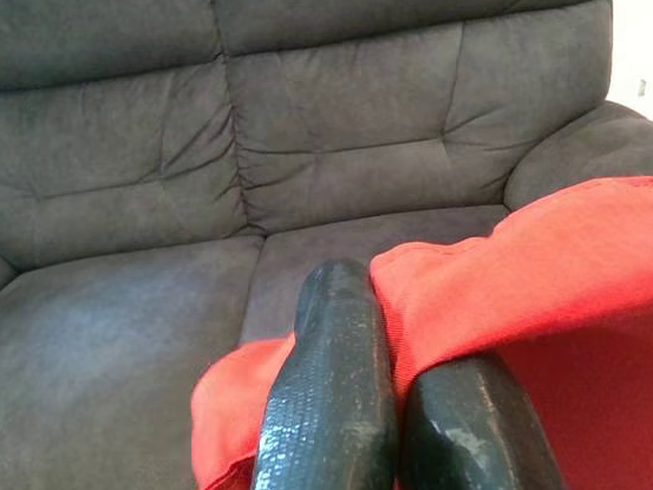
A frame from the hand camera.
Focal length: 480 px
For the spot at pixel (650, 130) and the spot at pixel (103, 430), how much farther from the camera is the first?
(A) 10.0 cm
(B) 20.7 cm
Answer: B
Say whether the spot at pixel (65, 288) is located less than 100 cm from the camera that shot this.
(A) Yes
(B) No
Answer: A
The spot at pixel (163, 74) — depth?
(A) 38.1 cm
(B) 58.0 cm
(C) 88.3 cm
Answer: C
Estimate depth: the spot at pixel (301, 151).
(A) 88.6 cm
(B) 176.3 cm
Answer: A
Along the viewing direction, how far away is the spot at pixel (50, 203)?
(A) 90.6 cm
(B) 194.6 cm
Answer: A
